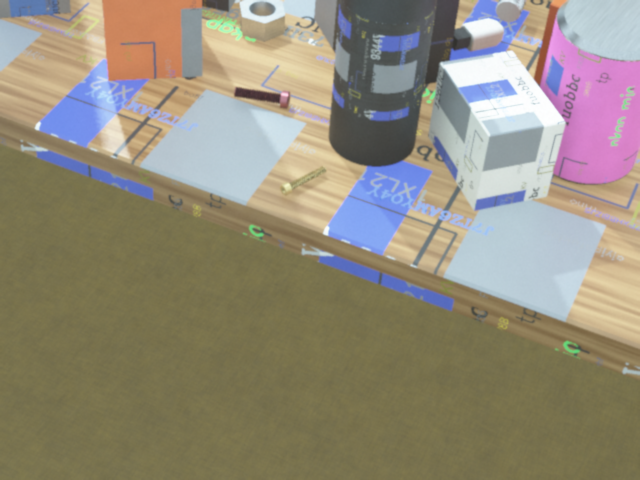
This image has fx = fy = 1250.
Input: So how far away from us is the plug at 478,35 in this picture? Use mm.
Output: 932 mm
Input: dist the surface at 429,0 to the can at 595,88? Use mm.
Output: 119 mm
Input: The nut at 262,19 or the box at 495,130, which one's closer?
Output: the box
